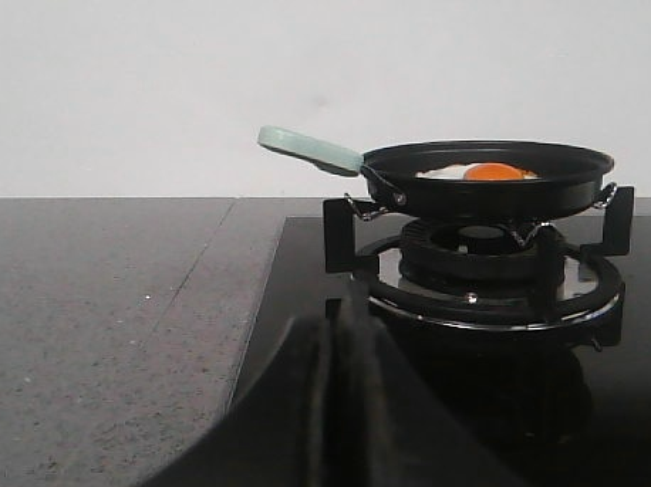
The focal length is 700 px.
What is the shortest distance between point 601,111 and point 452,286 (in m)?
0.386

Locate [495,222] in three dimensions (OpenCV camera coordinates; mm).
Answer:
(96, -12, 391)

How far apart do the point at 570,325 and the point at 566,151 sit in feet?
0.465

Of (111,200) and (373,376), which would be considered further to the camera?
(111,200)

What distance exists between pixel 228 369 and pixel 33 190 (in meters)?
0.469

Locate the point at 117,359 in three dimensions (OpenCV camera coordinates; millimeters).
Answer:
(-112, 63, 384)

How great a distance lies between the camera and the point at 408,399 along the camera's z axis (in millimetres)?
91

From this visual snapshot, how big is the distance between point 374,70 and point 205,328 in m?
0.377

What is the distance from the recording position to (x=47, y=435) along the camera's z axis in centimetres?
31.7

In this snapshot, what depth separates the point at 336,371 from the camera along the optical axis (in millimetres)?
114

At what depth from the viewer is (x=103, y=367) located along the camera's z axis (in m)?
0.377

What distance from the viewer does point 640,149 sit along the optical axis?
2.372 feet

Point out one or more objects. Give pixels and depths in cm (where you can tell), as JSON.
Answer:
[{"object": "pan", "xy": [491, 179]}, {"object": "pale handle", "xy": [310, 149], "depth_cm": 37.8}]

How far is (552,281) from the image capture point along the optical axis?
0.424 metres

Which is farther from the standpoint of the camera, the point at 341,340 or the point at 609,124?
the point at 609,124

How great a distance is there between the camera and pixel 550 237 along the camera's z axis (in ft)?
1.379

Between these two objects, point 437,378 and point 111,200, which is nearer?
point 437,378

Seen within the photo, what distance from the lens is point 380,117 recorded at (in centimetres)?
71.2
